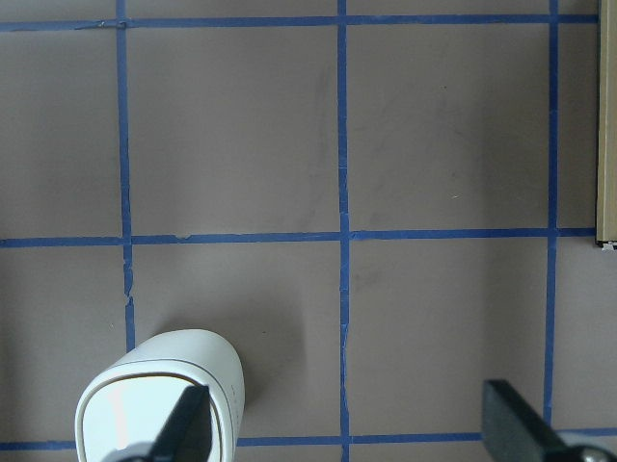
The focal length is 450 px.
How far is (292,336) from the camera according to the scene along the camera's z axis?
1.658 ft

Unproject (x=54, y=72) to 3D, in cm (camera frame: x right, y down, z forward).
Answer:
(-28.1, -16.8, 47.9)

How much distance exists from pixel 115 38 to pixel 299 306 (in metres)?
0.35

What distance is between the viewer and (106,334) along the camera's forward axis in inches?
19.79

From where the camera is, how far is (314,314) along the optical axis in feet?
1.65

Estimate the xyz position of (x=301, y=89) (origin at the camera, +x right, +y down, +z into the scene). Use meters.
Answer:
(-0.014, -0.151, 0.485)

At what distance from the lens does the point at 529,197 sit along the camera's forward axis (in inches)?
19.57

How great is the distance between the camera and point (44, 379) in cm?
50.6

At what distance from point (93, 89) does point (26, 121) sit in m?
0.08

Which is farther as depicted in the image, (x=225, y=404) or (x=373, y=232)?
(x=373, y=232)

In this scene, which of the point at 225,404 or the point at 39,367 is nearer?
the point at 225,404

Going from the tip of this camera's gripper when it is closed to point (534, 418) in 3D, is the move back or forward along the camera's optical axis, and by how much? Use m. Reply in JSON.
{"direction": "back", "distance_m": 0.040}

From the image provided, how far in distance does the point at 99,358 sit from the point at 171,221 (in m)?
0.18

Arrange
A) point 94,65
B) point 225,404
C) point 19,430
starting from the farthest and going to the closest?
1. point 19,430
2. point 94,65
3. point 225,404

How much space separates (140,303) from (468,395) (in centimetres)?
38.8

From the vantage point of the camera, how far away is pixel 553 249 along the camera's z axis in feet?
1.65

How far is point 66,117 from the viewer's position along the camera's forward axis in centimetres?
48.2

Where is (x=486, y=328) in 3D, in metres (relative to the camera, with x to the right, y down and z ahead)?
(0.196, 0.115, 0.507)

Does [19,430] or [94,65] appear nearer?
[94,65]

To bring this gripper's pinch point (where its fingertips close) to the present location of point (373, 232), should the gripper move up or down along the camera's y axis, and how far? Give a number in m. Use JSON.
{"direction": "up", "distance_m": 0.055}

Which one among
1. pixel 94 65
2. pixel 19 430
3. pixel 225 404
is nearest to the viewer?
pixel 225 404

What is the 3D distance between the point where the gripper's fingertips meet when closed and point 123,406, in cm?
29.0

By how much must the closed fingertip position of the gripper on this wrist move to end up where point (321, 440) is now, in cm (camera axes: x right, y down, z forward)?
(-0.3, 18.6, 35.5)

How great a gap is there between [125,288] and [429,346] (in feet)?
1.15

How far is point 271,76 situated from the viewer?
1.587 feet

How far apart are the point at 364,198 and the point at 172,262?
22.6 centimetres

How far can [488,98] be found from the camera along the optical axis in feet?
1.60
